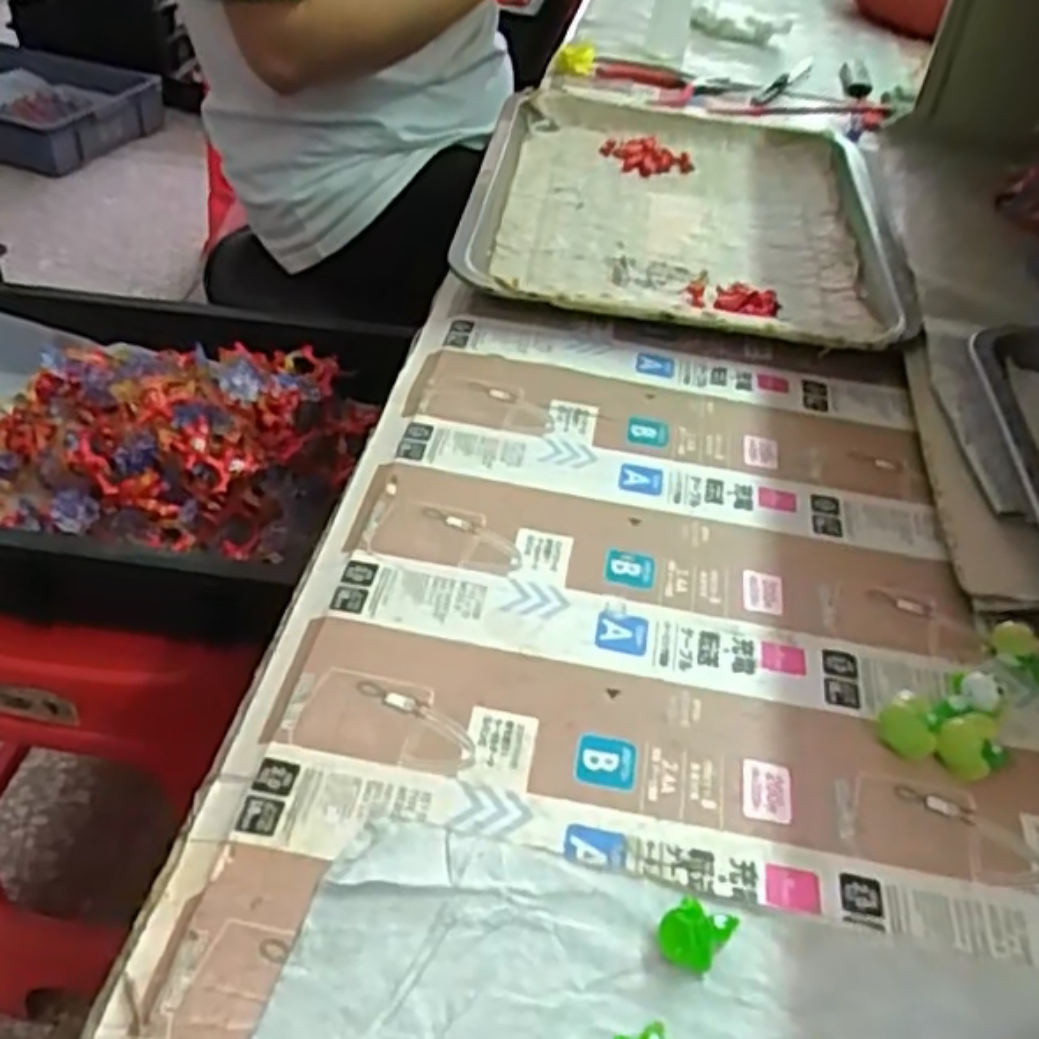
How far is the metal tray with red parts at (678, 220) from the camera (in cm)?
63.5
